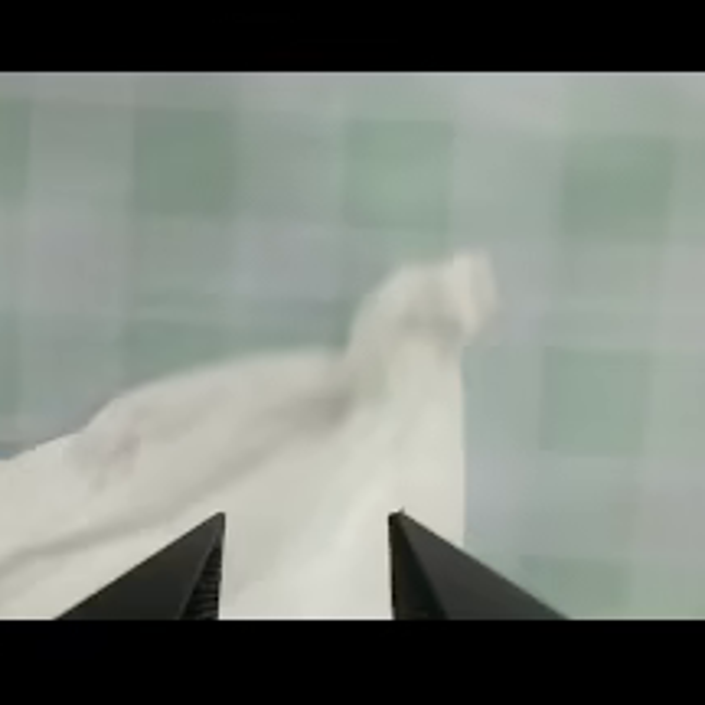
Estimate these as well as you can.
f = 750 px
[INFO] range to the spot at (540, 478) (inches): 11.2
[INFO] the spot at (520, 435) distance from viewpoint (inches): 11.2
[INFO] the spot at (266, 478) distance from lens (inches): 11.1
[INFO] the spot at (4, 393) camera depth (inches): 10.9
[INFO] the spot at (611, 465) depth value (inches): 11.2
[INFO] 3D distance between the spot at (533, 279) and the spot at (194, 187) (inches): 5.1
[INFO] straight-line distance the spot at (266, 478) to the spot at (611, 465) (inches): 5.1
